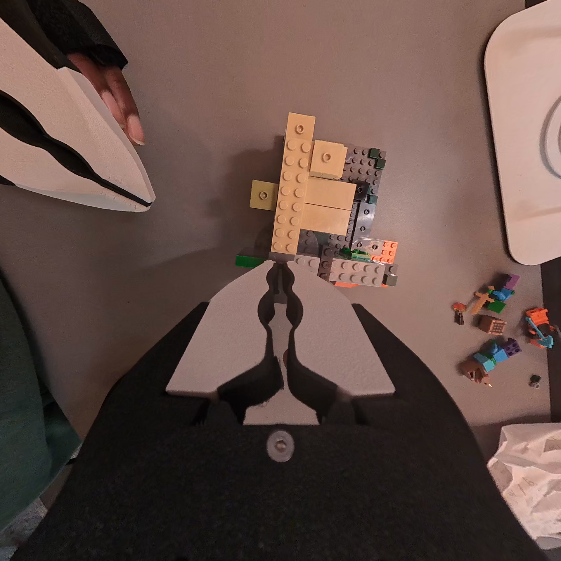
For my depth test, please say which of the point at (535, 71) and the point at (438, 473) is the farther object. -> point at (535, 71)
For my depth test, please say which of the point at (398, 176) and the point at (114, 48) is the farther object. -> point at (398, 176)
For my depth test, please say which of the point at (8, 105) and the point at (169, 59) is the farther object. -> point at (169, 59)
